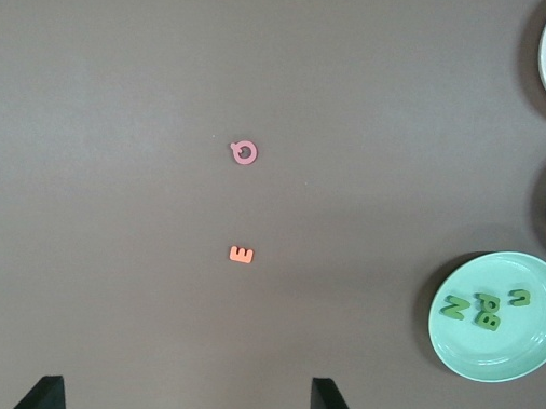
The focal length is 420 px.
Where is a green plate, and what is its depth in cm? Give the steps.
Position in the image: (496, 340)
Endpoints: (492, 254), (492, 381)
Apparent size = 381 − 254 = 127 px
Actual size ≈ 19.3 cm
Depth = focal length × actual size ÷ apparent size = 420 × 19.3 ÷ 127 = 63.8 cm
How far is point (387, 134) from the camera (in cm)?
58.0
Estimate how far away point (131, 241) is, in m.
0.624
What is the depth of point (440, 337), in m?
0.626
